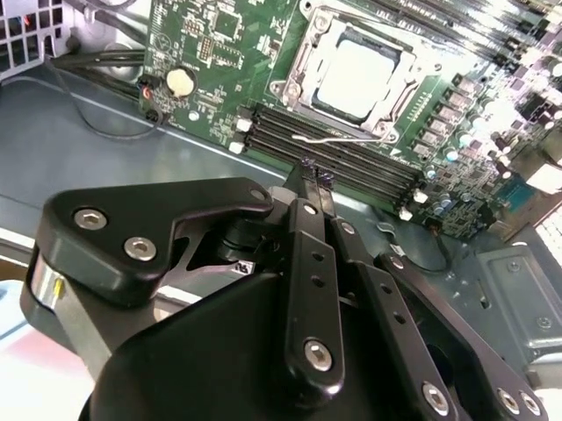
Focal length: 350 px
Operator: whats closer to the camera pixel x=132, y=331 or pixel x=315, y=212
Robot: Pixel x=132, y=331.
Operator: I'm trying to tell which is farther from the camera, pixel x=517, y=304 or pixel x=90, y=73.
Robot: Pixel x=90, y=73.
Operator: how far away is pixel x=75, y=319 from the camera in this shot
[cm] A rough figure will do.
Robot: 7 centimeters.
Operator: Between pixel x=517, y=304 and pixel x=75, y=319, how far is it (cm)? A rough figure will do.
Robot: 25 centimeters.
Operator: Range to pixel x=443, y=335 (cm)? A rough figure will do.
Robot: 9 centimeters.
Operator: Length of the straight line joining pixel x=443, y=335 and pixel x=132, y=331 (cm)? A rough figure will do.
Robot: 8 centimeters.
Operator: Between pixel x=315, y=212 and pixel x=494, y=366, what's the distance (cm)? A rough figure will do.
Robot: 7 centimeters.
